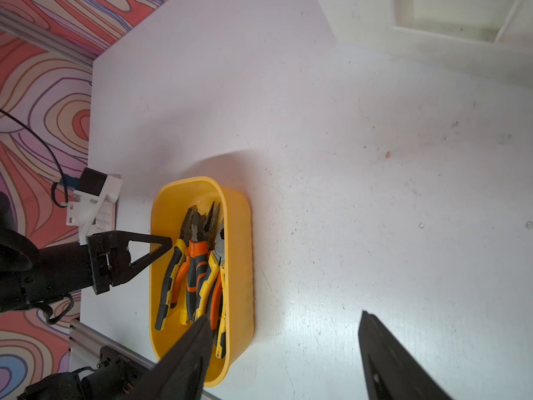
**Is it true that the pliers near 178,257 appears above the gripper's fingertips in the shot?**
Yes

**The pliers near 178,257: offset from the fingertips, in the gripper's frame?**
Left by 7.1 inches; down by 5.8 inches; forward by 8.5 inches

